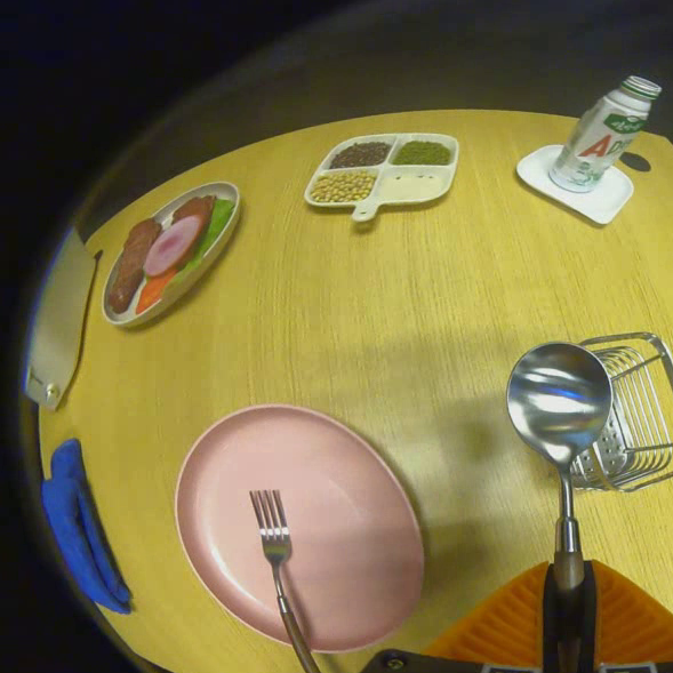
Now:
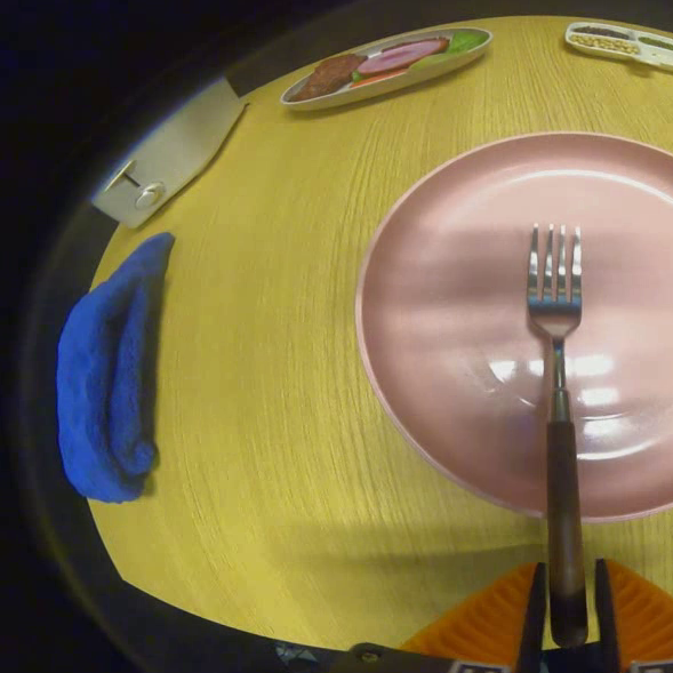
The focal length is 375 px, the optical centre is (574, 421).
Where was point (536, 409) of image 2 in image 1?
[284, 594]
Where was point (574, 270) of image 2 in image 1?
[275, 513]
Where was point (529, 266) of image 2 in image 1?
[255, 511]
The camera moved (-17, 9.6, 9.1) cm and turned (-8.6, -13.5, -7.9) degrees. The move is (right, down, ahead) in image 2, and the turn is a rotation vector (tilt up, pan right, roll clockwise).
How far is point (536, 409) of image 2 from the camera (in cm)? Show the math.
In image 1: (284, 594)
Lens distortion: too large to triangulate
Estimated depth ≈ 16.6 cm
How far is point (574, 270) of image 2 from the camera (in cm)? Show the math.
In image 1: (275, 513)
Lens distortion: too large to triangulate
Estimated depth ≈ 16.2 cm
